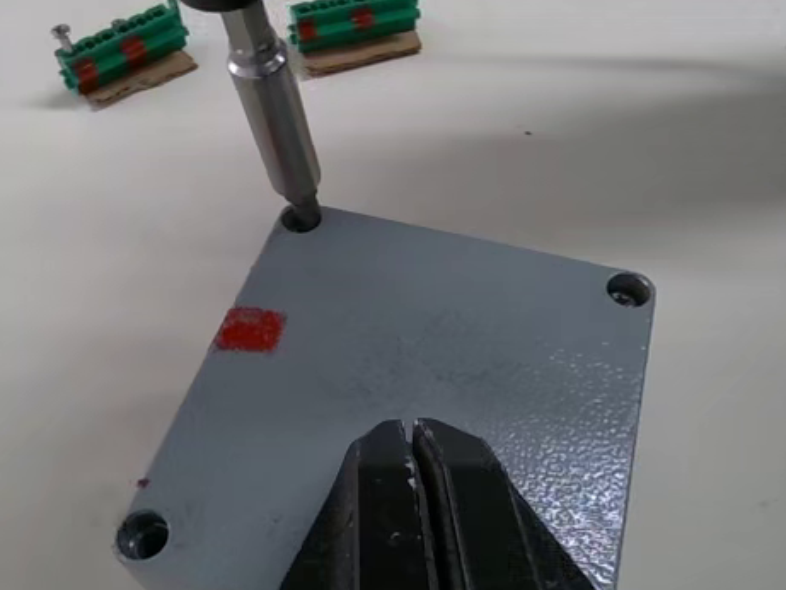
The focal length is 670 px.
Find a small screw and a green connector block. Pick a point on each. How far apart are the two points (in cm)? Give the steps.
Small screw: at (62, 31), depth ≈ 22.7 cm
Green connector block: at (99, 58), depth ≈ 23.8 cm
Difference across the image ≈ 1.0 cm
Depth difference = 23.8 − 22.7 = 1.1 cm
Distance = √(difference across the image² + depth difference²) = √(1.0² + 1.1²) = 1.5 cm
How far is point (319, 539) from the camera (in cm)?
7.7
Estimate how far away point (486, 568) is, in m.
0.064
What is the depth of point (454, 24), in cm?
26.1
